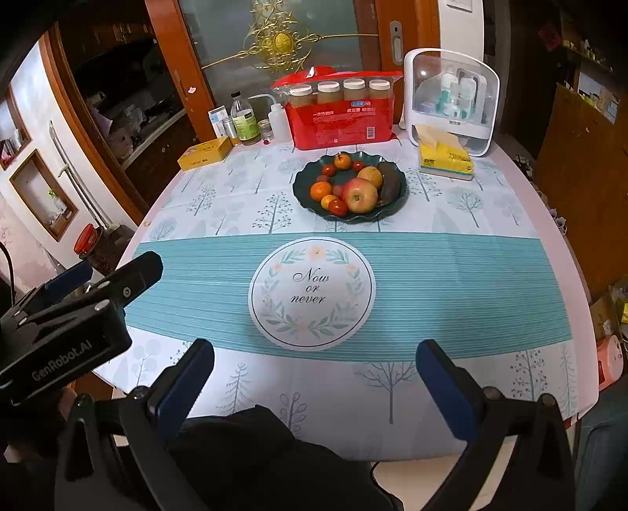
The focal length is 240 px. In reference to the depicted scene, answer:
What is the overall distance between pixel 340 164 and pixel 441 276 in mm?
341

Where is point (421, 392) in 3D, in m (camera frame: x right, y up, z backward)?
(0.142, -0.161, -0.266)

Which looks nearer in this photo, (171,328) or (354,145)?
(171,328)

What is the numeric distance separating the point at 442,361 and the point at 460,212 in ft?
1.459

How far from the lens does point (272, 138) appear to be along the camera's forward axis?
718mm

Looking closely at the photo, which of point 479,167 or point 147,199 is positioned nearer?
point 479,167

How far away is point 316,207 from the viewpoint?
45.7 centimetres

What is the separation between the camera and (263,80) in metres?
0.622

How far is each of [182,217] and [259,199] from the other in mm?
223

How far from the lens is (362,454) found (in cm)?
23.4

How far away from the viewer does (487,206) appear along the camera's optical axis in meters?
0.421

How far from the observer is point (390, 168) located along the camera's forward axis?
1.534 feet

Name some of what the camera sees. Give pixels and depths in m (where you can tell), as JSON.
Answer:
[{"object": "dark sleeve", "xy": [255, 452]}, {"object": "empty white round plate", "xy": [312, 293], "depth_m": 0.376}, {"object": "red-yellow apple", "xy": [360, 195], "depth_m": 0.411}, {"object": "dark green wavy plate", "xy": [400, 188], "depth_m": 0.450}]

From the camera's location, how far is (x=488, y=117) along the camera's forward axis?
0.414 m

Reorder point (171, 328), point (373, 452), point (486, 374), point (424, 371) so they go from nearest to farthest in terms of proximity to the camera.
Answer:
point (424, 371) < point (373, 452) < point (486, 374) < point (171, 328)

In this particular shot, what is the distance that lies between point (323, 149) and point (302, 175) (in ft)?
0.555

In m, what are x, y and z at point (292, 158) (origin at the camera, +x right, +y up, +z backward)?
(-0.063, 0.312, -0.618)

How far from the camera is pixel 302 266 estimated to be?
0.409m
